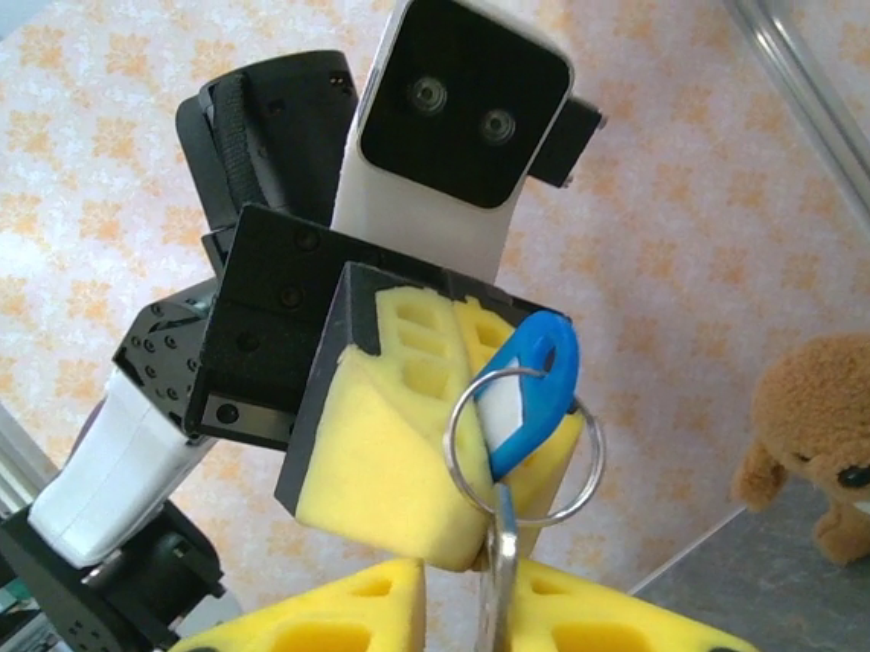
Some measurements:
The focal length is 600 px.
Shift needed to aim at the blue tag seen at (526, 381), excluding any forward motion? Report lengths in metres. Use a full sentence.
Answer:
Depth aside, aligning with the blue tag seen at (526, 381) needs a move of 0.010 m to the right and 0.028 m up.
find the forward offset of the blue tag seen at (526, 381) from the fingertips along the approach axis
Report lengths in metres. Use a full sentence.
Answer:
Projected onto the approach axis, the distance from the fingertips to the blue tag seen at (526, 381) comes to 0.015 m.
